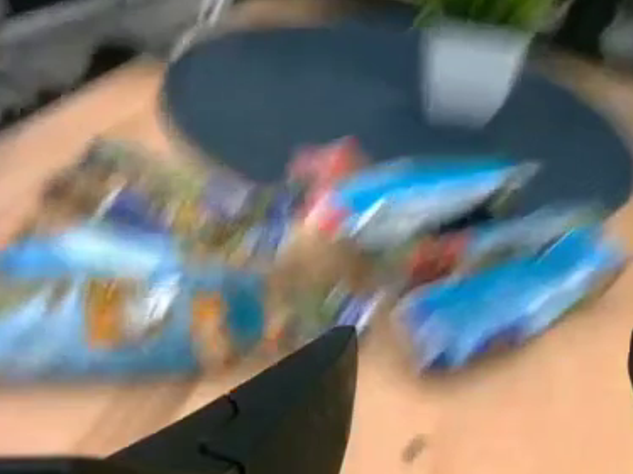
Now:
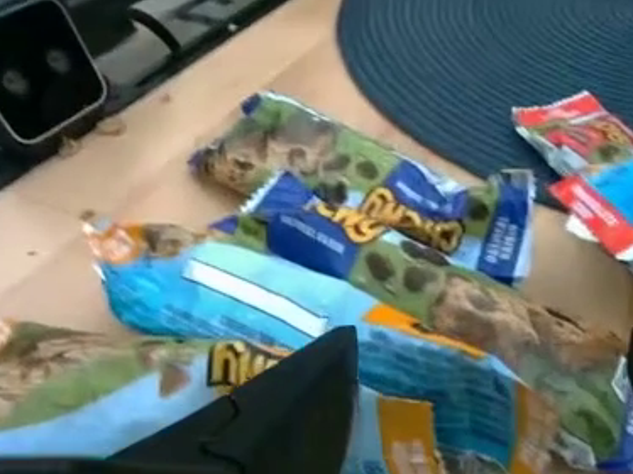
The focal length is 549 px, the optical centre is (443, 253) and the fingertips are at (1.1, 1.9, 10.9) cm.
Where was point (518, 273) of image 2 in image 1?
[281, 244]
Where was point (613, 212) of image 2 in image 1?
[345, 205]
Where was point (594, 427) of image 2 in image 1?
[323, 316]
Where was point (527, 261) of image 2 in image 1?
[287, 238]
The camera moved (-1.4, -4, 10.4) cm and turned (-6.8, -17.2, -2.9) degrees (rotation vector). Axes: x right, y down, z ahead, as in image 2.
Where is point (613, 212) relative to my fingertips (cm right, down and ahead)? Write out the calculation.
Same point in image 1: (345, 205)
Lens distortion: small
Corrected for the turn = (345, 205) rotated by (6.8, 17.2, 2.9) degrees = (515, 138)
Shift in x = 515 - 613 = -98 px
Pixels from centre = 515 - 443 = 72 px
Depth = (focal length × move right - pixels from centre × move ahead) / shift = (549 × (-1.4) - 72 × 10.4) / (-98) = (-768.6 - 748.8) / (-98) = -1517.4 / (-98) = 15.5 cm
Right of the camera = (x - centre x) × depth / focal length = (613 - 443) × 15.5 / 549 = 4.8 cm
Down from the camera = (y - centre y) × depth / focal length = (212 - 253) × 15.5 / 549 = -1.2 cm
Offset = (right, down, depth) - fingertips = (4.8, -1.2, 15.5) - (1.1, 1.9, 10.9) = (3.7, -3.1, 4.6) cm
Between the fingers? no
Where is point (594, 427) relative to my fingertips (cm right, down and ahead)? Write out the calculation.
Same point in image 1: (323, 316)
Lens distortion: small
Corrected for the turn = (323, 316) rotated by (6.8, 17.2, 2.9) degrees = (489, 248)
Shift in y = 248 - 427 = -179 px
Pixels from centre = 248 - 253 = -5 px
Depth = (focal length × move down - pixels from centre × move ahead) / shift = (549 × (-4) - (-5) × 10.4) / (-179) = (-2196 - (-52)) / (-179) = -2144 / (-179) = 12.0 cm
Right of the camera = (x - centre x) × depth / focal length = (594 - 443) × 12.0 / 549 = 3.3 cm
Down from the camera = (y - centre y) × depth / focal length = (427 - 253) × 12.0 / 549 = 3.8 cm
Offset = (right, down, depth) - fingertips = (3.3, 3.8, 12.0) - (1.1, 1.9, 10.9) = (2.2, 1.9, 1.1) cm
Between the fingers? no
